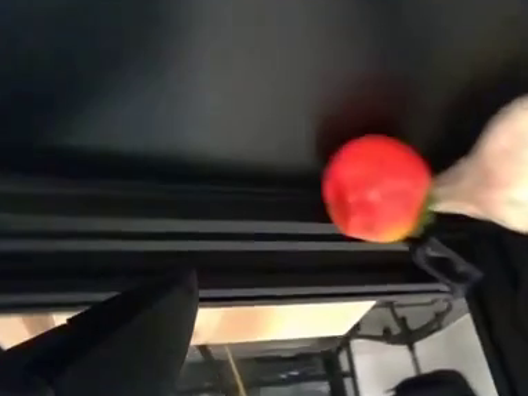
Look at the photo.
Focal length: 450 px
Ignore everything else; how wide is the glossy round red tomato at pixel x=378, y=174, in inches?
Approx. 1.3 in
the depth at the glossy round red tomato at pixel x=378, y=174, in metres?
Approx. 0.135 m
